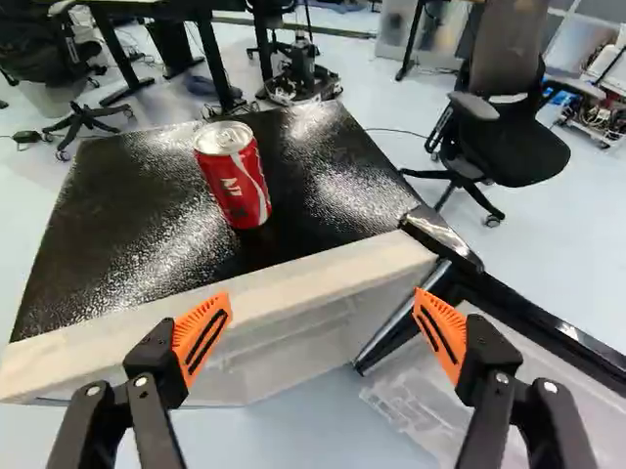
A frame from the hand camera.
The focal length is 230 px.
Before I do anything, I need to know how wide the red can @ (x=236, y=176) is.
5.6 cm
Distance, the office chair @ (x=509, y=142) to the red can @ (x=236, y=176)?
129.3 cm
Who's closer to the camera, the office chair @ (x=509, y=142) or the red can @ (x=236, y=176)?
the red can
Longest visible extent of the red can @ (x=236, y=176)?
11.5 cm
